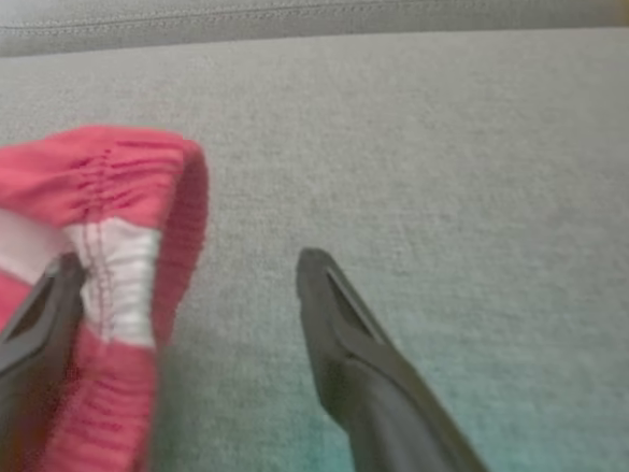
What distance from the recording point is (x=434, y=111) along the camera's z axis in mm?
211

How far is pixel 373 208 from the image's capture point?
0.534ft

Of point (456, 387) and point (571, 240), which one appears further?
point (571, 240)

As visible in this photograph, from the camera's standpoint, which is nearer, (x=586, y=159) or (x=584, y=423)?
(x=584, y=423)

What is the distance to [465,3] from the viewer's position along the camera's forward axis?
420 millimetres

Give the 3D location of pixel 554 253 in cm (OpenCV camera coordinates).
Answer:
(6.1, 0.4, 15.5)

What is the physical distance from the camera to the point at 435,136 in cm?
19.7

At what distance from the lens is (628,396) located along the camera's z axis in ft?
0.414

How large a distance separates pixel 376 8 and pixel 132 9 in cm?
18.8

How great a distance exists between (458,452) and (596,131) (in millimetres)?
167

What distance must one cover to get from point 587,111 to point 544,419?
13.6cm

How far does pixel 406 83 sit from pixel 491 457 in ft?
0.518

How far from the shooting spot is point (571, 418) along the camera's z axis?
0.121 m

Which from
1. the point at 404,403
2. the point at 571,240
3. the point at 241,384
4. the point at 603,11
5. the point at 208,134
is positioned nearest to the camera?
the point at 404,403

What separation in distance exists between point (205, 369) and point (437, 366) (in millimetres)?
51

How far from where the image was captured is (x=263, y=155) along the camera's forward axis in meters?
0.181

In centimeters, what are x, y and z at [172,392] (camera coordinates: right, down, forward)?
(-3.1, 3.5, 11.3)

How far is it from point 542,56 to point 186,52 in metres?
0.162

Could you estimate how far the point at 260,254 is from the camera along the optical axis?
0.145 meters

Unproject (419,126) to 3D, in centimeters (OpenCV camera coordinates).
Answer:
(3.6, -3.9, 20.1)

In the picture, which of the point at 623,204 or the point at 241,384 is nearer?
the point at 241,384

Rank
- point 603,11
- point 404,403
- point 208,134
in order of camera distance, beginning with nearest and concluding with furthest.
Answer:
point 404,403 → point 208,134 → point 603,11

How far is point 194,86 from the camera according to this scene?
0.222m
